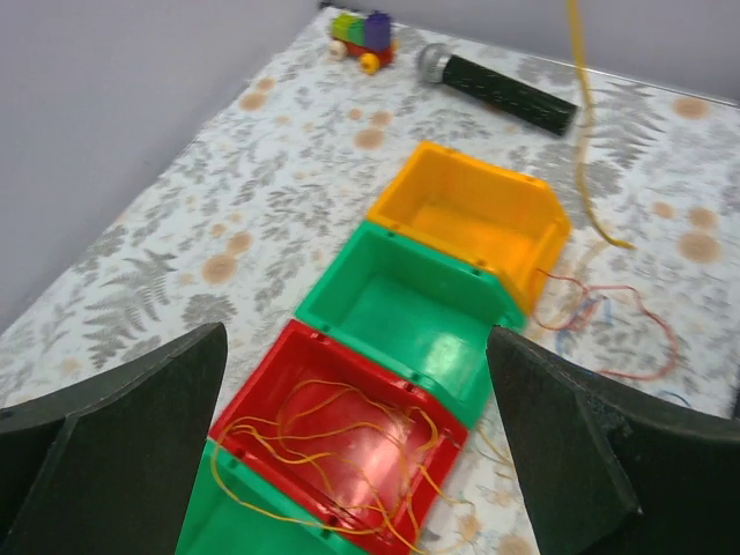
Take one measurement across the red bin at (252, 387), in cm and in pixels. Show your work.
Real span: about 18.0 cm
Edges: (255, 371), (434, 500)
Apparent span = sqrt((434 - 255)^2 + (500 - 371)^2) = 221 px
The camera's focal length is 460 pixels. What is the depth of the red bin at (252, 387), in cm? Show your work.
Distance = focal length * real span / apparent span = 460 * 18.0 / 221 = 37.5 cm
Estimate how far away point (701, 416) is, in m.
0.08
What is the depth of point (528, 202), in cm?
46.4
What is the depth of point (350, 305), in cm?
48.2
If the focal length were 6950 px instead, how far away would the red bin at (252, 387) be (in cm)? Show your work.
Distance = focal length * real span / apparent span = 6950 * 18.0 / 221 = 566.1 cm
